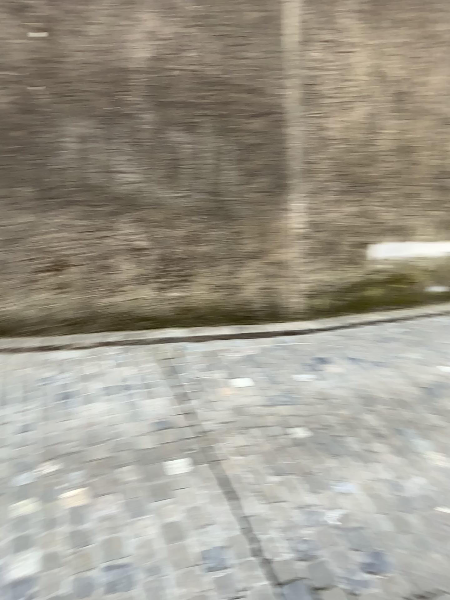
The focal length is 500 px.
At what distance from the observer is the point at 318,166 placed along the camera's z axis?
3.44 m

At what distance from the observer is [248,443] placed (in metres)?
2.26

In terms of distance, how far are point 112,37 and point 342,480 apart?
2.72 meters

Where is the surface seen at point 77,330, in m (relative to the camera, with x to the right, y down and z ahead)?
(-0.99, 0.21, 3.33)

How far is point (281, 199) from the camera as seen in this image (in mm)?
3402

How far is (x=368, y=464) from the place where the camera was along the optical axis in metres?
2.13

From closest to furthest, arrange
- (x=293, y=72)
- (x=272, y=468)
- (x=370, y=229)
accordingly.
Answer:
(x=272, y=468), (x=293, y=72), (x=370, y=229)

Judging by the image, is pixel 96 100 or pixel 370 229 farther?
pixel 370 229

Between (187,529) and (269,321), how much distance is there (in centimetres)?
200

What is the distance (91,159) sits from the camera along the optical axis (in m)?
3.09

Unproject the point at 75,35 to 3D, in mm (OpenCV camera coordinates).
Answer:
(-882, -1537, 2916)

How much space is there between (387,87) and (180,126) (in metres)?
1.52

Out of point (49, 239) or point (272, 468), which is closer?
point (272, 468)

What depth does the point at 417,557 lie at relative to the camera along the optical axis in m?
1.68

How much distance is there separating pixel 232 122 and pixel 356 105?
0.91 metres

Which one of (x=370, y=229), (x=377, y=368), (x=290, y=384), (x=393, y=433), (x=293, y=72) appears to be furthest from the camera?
(x=370, y=229)

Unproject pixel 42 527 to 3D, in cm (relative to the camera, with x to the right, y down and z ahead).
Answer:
(-65, 81, 176)

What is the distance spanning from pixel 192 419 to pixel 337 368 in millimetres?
1025

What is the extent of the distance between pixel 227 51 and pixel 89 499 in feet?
8.72

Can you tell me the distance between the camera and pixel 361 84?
135 inches

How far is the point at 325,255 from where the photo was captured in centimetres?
360

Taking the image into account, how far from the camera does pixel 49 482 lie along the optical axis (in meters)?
1.97
